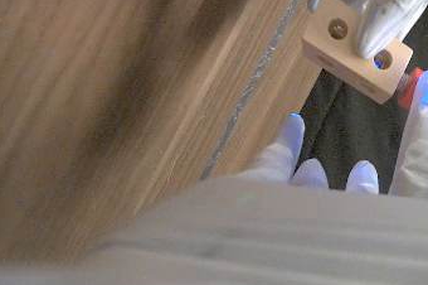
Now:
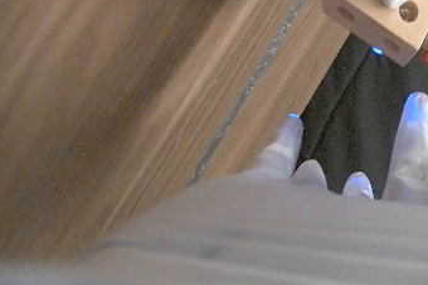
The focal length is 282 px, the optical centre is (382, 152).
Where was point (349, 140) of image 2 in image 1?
[342, 147]
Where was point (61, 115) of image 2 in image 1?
[54, 178]
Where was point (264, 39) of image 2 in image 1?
[249, 66]
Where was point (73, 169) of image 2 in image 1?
[70, 222]
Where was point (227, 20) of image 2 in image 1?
[210, 58]
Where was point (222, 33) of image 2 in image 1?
[206, 71]
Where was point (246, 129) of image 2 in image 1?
[237, 150]
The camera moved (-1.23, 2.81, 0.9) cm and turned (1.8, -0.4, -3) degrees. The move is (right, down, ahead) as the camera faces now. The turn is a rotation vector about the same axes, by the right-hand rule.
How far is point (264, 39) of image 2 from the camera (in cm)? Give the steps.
Match in image 1: (249, 66)
Lens distortion: small, but non-square pixels can throw off triangulation
Depth by eye ≈ 31.0 cm
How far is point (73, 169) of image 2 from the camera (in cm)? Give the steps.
Match in image 1: (70, 222)
Lens distortion: small, but non-square pixels can throw off triangulation
Depth by eye ≈ 18.2 cm
